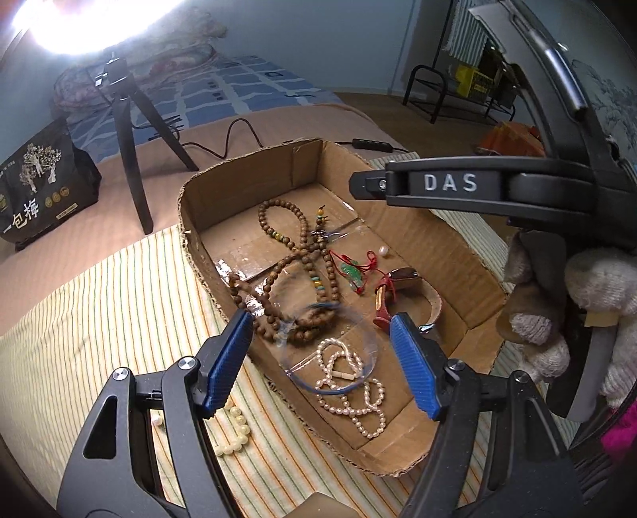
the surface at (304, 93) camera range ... 0.565 metres
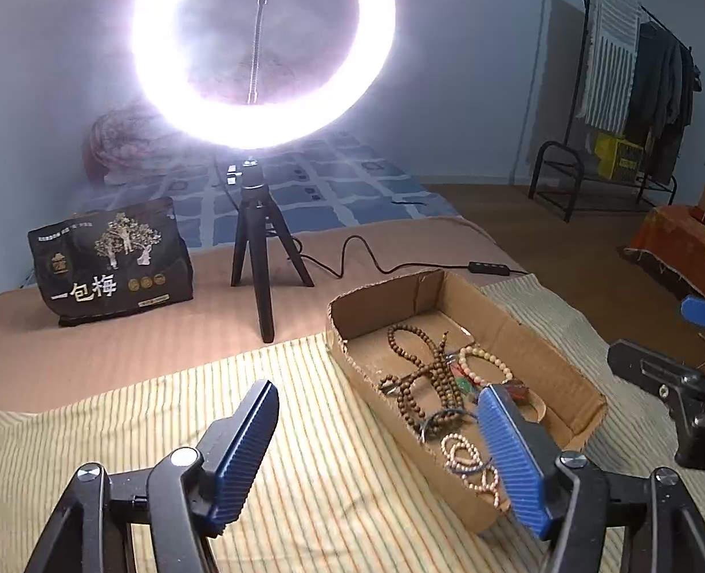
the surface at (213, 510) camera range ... 0.064 metres
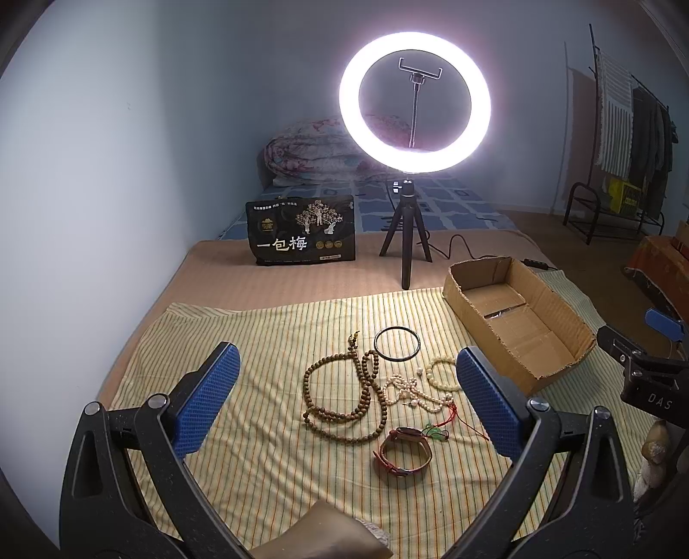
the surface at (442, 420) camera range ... 0.272 metres
